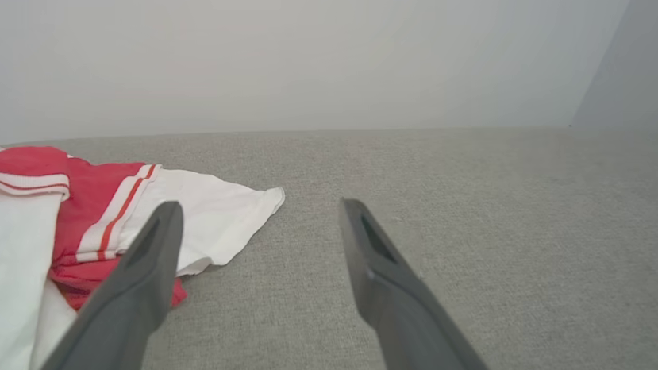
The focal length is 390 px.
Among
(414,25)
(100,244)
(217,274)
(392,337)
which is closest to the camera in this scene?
(392,337)

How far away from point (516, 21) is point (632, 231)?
43.6 cm

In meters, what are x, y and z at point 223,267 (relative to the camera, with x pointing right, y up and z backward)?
(-0.069, -0.054, -0.254)

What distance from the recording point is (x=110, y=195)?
0.874ft

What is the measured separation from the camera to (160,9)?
46.9 centimetres

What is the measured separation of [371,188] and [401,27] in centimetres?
35.7

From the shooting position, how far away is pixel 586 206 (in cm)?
35.2

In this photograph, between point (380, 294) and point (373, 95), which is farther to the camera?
point (373, 95)

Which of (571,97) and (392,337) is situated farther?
(571,97)

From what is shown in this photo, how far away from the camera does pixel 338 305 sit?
242 millimetres

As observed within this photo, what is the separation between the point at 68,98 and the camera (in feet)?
1.608

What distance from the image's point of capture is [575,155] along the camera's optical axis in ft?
1.411

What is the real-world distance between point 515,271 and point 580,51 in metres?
0.608

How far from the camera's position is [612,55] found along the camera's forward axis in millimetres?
746

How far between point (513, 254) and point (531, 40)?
0.519 metres

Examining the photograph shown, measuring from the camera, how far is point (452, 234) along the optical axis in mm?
303

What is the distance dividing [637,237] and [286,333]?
0.279 m

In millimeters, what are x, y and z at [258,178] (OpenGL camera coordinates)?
(-61, 6, -335)

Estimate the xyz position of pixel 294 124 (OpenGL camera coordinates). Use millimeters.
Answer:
(-56, 98, -624)

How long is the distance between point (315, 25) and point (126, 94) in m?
0.291

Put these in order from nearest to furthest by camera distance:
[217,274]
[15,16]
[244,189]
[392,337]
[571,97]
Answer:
[392,337]
[217,274]
[244,189]
[15,16]
[571,97]

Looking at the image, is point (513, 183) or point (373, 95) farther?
point (373, 95)

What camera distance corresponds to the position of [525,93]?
731mm
